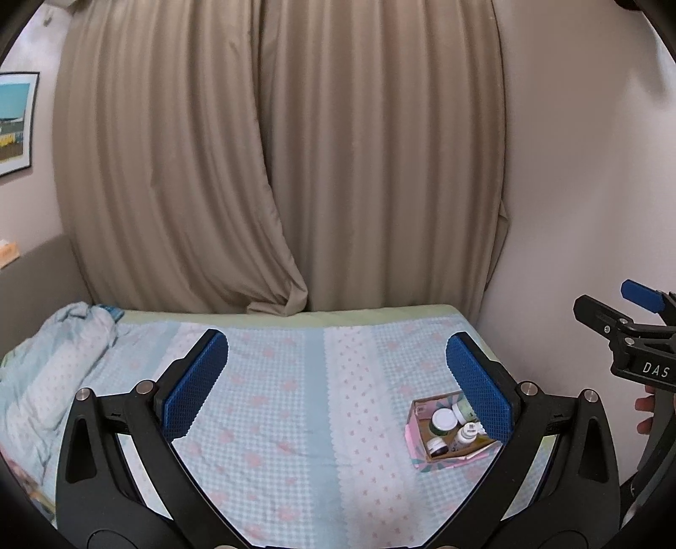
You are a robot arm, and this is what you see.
Need depth of the surface at (129, 296) from the camera. Report lengths in cm. Roughly is fine. Answer in JSON.
Answer:
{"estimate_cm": 95}
Tell me if the surface at (302, 430) is beyond 100 cm from the camera. Answer in JSON.
Answer:
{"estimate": false}
whether the surface at (224, 395) is farther from the viewer than the surface at (157, 233)
Answer in JSON.
Answer:
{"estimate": false}
The surface at (350, 230) from the surface at (224, 395), distance (cm)? Roughly is fine. Answer in JSON.
Answer:
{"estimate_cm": 73}
What's the z-distance of the surface at (534, 190) from the camera (cm)? Roughly is fine. Answer in JSON.
Answer:
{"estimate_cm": 70}
